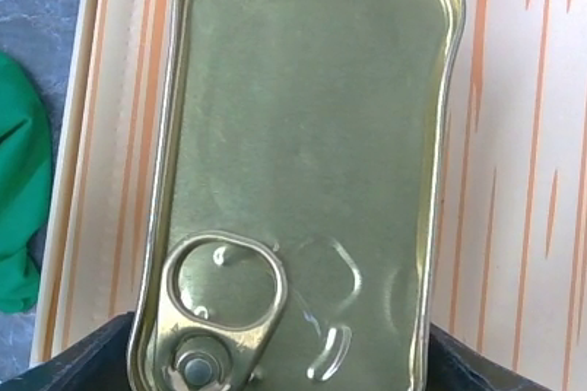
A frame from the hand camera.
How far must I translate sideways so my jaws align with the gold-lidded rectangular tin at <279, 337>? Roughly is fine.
right 3 mm
